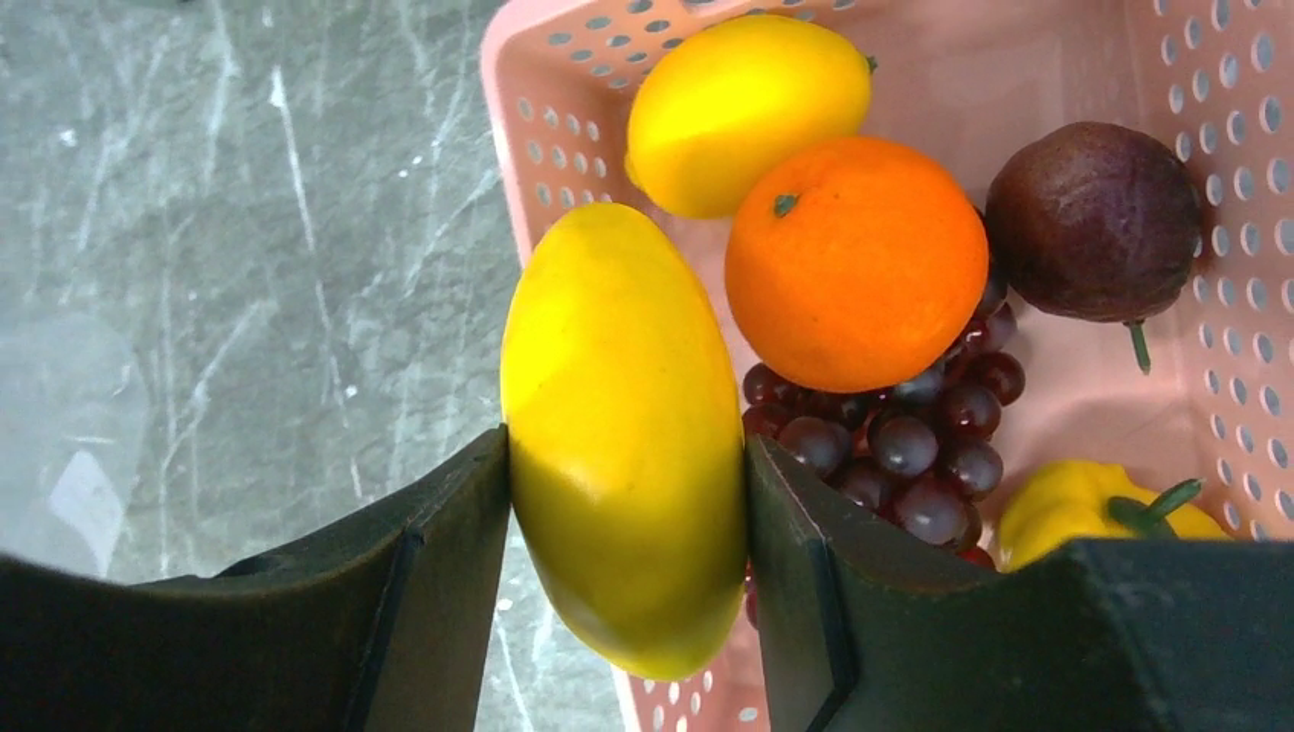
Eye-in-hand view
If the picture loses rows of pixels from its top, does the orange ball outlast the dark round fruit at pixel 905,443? no
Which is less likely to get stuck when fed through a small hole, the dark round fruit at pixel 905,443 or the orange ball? the dark round fruit
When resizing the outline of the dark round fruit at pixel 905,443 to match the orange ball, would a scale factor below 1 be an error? yes
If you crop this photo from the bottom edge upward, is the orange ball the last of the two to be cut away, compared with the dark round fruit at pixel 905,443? yes
